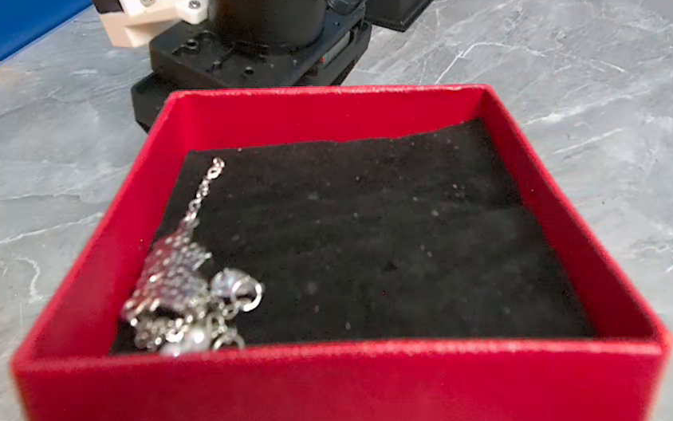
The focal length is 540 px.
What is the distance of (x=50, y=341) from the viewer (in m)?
0.073

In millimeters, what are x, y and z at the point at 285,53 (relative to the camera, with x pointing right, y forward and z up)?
(-23, 236, 67)

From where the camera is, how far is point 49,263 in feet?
1.175

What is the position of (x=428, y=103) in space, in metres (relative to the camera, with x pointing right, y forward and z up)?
(0.023, 0.132, 0.026)

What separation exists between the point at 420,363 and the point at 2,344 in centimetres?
33.2

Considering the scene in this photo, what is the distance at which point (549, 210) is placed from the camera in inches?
3.90

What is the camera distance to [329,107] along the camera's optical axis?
132 mm

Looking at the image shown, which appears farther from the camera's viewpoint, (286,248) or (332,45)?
(332,45)

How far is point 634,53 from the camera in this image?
0.415m

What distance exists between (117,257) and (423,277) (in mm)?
52

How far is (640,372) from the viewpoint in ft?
0.220

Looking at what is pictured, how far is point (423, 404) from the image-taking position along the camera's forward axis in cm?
6.8

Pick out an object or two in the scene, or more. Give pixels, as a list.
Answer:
- necklace [189,283]

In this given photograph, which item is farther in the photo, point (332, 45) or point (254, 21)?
point (332, 45)

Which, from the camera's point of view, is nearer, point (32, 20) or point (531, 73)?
point (531, 73)

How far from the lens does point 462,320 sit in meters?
0.088

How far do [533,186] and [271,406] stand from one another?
0.065 metres

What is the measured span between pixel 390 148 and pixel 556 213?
0.150ft
